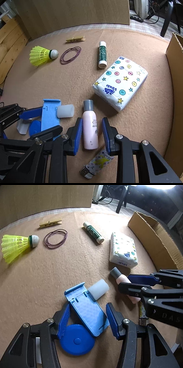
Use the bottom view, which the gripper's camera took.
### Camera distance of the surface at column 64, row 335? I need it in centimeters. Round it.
Roughly 9 centimeters from the viewpoint.

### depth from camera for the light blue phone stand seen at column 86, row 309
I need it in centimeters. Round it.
Estimated at 11 centimeters.

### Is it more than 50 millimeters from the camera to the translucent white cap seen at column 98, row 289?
Yes

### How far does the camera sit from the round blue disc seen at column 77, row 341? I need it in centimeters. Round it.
Depth: 9 centimeters.

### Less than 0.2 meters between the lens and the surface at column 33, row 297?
Yes

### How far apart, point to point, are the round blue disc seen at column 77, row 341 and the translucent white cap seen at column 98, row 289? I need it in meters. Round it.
roughly 0.08 meters

